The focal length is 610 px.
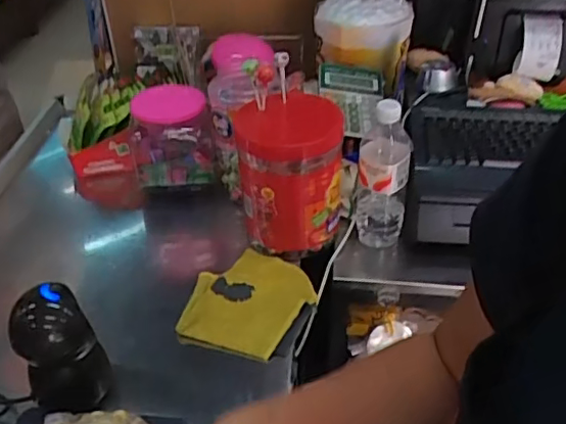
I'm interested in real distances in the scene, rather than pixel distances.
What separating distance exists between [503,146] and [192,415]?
22.18 inches

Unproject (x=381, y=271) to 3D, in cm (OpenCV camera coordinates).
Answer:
(15.2, 9.1, 92.8)

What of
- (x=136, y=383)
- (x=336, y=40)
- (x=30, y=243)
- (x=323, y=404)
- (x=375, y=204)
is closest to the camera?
(x=323, y=404)

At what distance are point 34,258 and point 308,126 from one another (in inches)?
32.33

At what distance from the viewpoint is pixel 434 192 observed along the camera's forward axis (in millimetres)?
858

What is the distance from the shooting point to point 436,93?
3.340ft

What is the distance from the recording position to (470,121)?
93.1 centimetres

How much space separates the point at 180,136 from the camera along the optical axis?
0.955 meters

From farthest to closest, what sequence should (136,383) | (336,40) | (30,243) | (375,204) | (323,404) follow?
(30,243)
(336,40)
(375,204)
(136,383)
(323,404)

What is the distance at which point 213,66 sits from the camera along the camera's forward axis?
3.643 ft

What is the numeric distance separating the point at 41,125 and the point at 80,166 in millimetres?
235

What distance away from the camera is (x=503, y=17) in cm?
96.1

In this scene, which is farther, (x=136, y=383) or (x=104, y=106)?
(x=104, y=106)

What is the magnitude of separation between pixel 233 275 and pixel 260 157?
17.4cm

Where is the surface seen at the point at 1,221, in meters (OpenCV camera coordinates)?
(-0.582, 0.019, 1.248)

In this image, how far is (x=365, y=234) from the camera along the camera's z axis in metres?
0.942

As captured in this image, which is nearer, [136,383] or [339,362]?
[136,383]

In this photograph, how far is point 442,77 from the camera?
101.2cm

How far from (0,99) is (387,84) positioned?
0.801 m

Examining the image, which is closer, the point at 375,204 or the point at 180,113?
the point at 375,204

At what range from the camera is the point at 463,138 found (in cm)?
90.1

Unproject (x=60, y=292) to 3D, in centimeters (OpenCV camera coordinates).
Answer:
(-23.9, 8.7, 64.4)

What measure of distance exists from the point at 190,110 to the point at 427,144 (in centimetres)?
40.4
